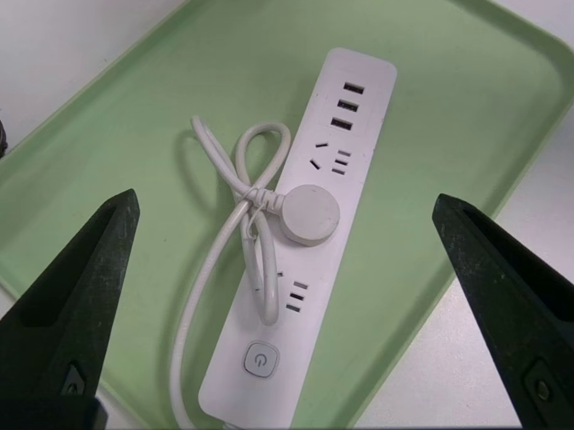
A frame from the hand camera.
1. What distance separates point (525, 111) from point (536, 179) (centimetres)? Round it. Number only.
5
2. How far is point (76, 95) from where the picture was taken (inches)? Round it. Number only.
10
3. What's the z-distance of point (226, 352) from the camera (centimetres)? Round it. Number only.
20
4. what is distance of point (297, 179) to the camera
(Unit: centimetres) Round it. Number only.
23
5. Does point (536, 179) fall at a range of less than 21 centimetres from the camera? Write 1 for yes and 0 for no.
0
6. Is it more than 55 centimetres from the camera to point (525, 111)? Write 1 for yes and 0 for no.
0
